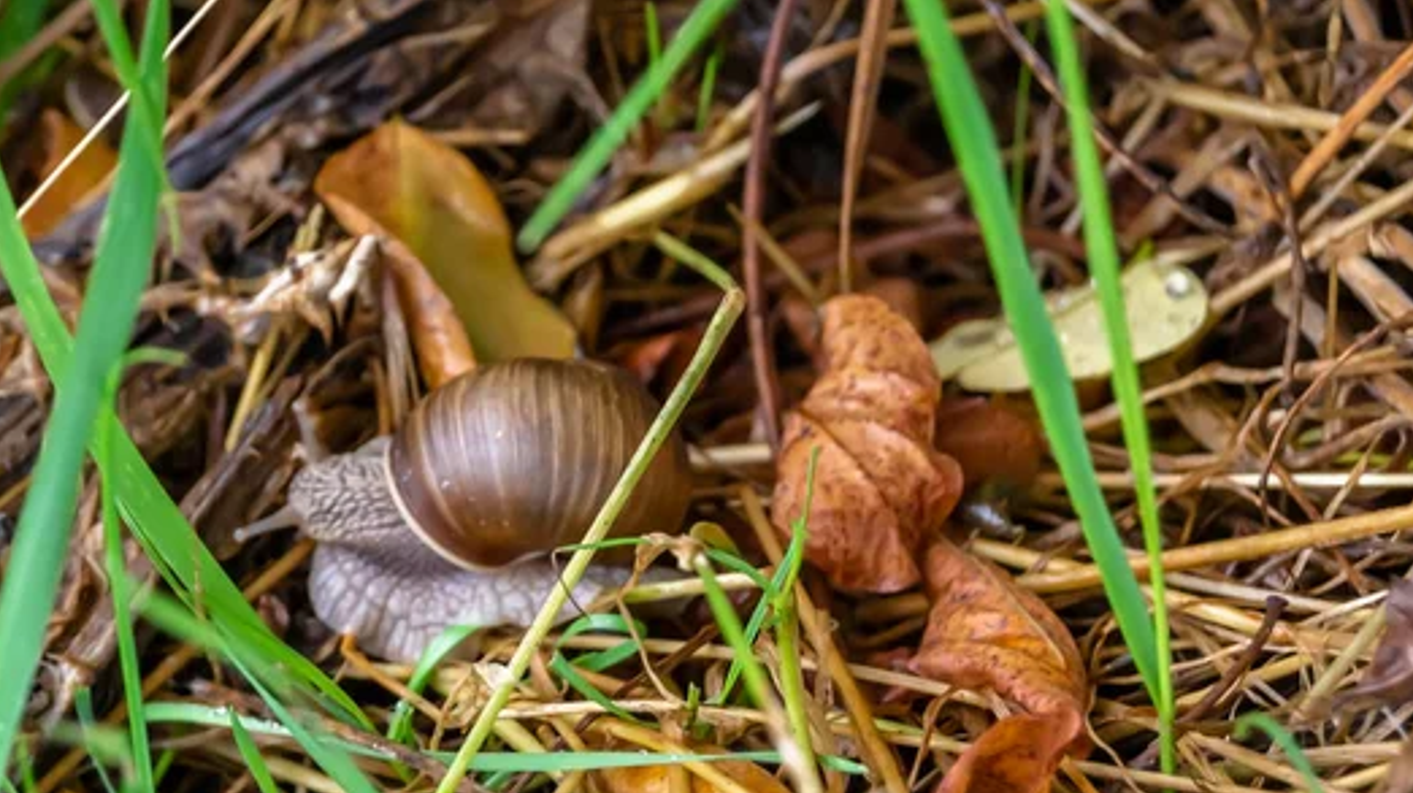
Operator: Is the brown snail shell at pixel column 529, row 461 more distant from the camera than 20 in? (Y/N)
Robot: N.
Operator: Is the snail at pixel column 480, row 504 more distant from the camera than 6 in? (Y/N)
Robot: Y.
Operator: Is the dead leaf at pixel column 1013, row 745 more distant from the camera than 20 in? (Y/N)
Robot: N.
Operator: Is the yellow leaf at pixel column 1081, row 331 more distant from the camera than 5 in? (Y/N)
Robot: Y.
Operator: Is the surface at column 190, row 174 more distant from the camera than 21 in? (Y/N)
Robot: N.
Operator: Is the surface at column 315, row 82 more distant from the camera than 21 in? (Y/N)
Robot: N.
